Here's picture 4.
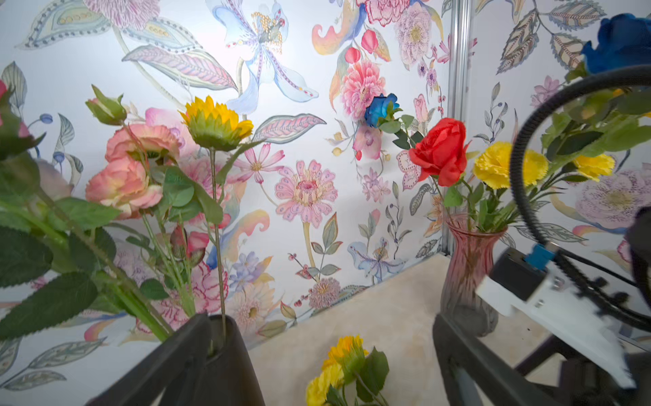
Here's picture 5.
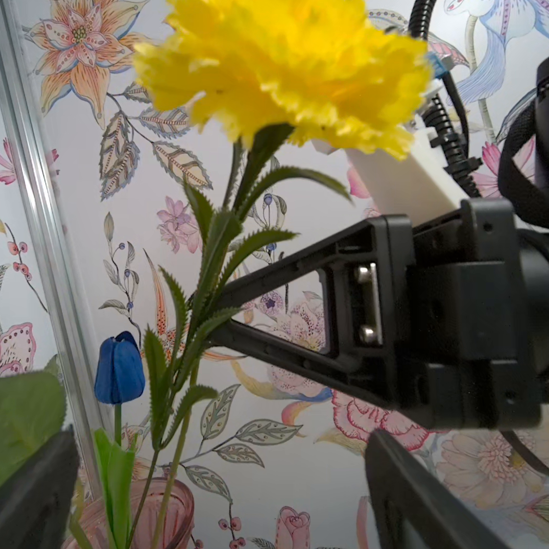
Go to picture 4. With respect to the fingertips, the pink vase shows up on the right side of the frame.
